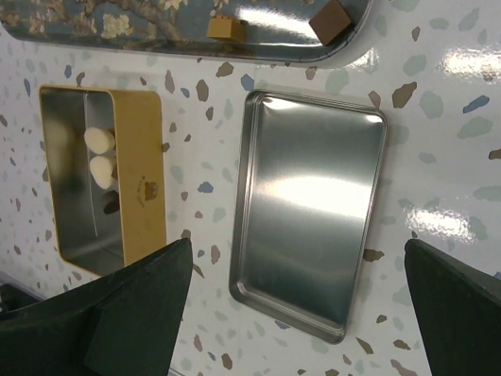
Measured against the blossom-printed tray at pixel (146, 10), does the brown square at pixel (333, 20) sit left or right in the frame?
right
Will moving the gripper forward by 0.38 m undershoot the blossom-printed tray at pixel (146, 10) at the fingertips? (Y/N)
N
